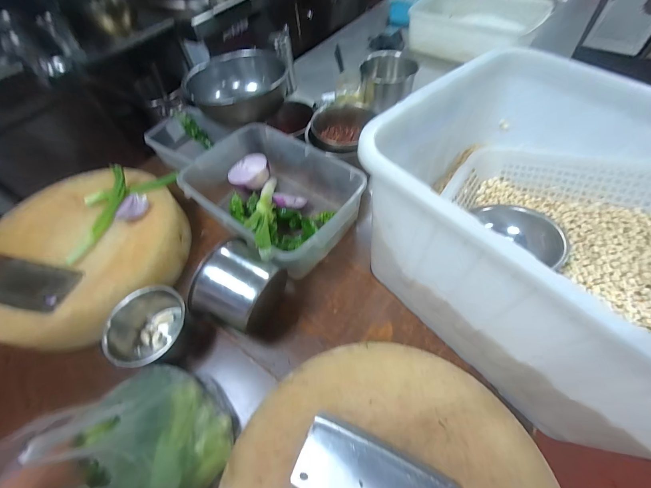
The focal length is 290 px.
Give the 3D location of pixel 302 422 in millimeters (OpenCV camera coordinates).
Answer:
(-31, 242, 391)

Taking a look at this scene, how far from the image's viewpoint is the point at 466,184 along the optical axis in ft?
1.727

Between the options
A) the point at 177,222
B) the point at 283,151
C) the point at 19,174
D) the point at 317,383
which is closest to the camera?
the point at 317,383

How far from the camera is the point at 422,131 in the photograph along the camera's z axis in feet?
1.477

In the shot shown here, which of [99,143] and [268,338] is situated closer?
[268,338]

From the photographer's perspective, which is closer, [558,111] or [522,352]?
[522,352]

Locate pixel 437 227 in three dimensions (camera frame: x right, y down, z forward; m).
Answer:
(0.129, -0.019, 0.330)

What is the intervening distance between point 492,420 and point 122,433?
1.506 ft

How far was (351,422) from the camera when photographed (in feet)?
1.282

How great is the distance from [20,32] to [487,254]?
1.659m

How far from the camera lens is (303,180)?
71.7 centimetres

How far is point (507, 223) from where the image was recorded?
1.556 feet

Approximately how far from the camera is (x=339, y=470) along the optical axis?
35.6 cm

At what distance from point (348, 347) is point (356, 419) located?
0.094 meters

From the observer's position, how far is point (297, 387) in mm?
413

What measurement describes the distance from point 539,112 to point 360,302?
452 mm

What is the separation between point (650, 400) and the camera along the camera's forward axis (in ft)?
0.792

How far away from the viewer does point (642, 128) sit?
1.285ft

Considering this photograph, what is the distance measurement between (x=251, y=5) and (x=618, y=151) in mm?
1710

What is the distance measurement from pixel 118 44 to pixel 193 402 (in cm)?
146.9

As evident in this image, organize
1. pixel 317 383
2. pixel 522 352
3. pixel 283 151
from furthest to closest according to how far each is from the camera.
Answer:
pixel 283 151, pixel 317 383, pixel 522 352

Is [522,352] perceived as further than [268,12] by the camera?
No

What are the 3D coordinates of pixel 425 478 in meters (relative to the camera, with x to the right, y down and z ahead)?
(0.121, 0.282, 0.347)
